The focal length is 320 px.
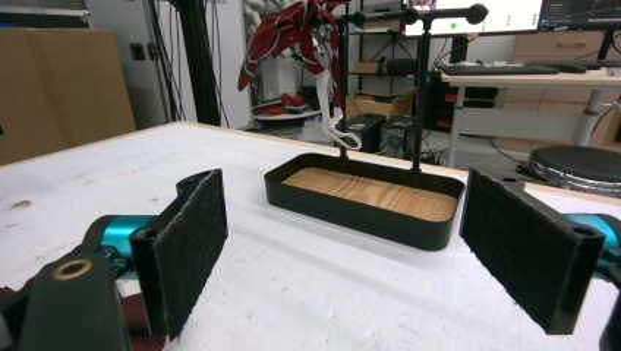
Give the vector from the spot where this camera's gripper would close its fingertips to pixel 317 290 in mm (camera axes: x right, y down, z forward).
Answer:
(-4, 77, 118)

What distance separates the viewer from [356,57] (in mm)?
3292

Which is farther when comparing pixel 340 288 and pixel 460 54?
pixel 460 54

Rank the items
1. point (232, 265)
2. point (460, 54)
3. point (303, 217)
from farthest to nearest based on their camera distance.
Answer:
point (460, 54) → point (303, 217) → point (232, 265)

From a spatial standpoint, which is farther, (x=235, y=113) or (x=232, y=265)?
(x=235, y=113)

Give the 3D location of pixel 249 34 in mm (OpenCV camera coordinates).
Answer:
(-516, -1198, 2702)

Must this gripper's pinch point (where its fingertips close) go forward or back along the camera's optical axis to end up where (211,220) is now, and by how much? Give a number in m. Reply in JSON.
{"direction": "back", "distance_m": 0.023}

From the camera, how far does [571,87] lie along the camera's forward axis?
1176 millimetres

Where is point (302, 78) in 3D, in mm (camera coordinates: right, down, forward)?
(-88, -1062, 3491)

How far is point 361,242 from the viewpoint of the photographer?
28.2 centimetres

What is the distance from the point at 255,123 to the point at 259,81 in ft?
1.66

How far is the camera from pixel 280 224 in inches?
12.32

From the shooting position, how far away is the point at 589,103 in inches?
57.68

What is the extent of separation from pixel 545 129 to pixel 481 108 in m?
0.32

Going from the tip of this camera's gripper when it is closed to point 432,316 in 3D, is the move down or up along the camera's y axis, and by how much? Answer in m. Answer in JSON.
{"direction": "down", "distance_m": 0.084}

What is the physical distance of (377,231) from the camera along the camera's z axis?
28.7cm

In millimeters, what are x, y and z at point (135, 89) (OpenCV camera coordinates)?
(-1232, -600, 2230)

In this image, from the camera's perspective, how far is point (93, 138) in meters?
1.75

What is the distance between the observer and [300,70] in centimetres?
343.7

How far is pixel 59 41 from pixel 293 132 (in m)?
1.78

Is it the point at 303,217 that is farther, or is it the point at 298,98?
the point at 298,98

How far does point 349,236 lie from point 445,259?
0.08 meters

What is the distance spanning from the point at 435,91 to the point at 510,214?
2792 millimetres

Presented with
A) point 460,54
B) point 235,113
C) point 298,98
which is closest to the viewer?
point 460,54

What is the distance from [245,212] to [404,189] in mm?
177

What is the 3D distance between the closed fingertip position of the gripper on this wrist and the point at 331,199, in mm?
192

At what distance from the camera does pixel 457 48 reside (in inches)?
63.59
